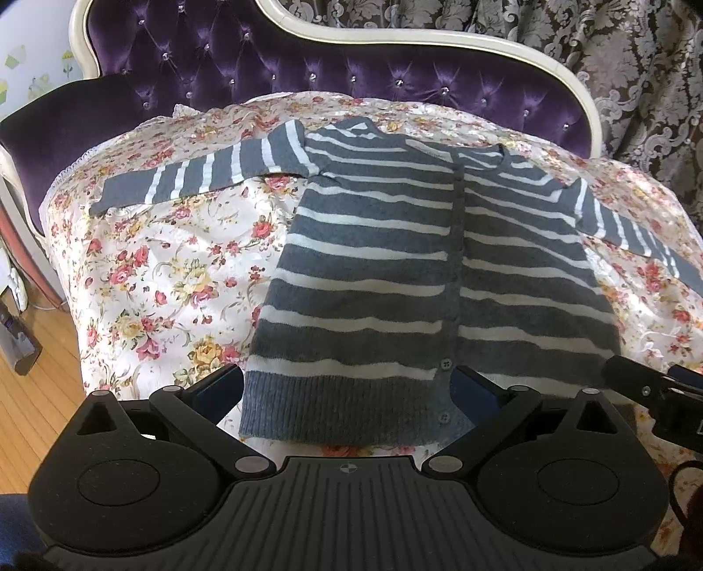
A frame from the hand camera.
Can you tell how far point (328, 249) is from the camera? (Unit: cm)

28.1 centimetres

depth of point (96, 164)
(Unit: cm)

41.6 centimetres

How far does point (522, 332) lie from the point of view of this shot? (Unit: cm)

22.1 centimetres

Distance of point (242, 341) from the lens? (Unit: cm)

23.4 centimetres

